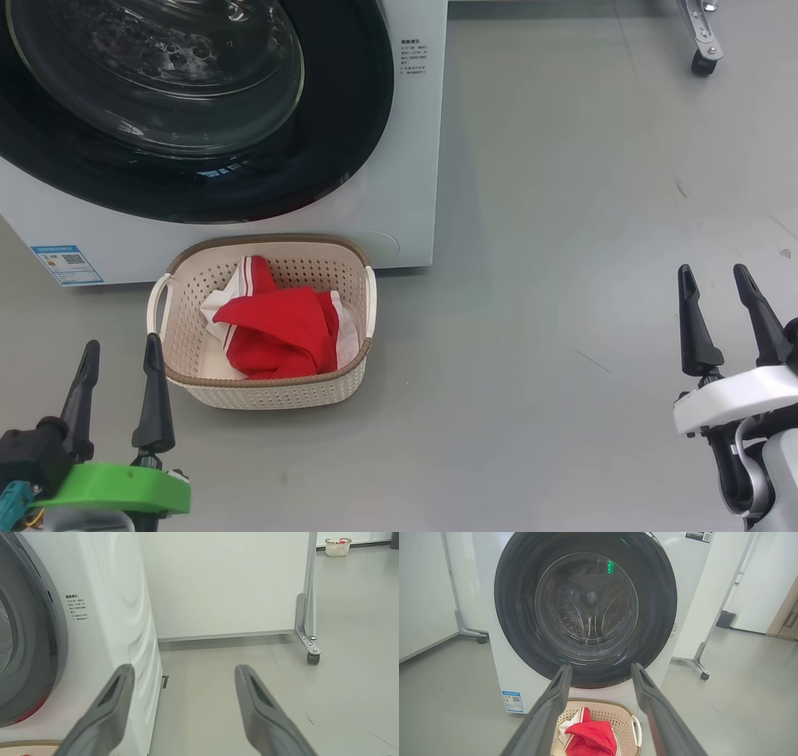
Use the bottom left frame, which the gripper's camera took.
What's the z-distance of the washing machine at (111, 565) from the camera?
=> 52.0 cm.
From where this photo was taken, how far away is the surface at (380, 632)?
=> 120.8 cm.
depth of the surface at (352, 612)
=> 146.1 cm.
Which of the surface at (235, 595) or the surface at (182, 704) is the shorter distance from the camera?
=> The surface at (182, 704).
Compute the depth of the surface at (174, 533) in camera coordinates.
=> 98.4 cm.
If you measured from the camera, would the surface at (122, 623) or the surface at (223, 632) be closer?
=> The surface at (122, 623).
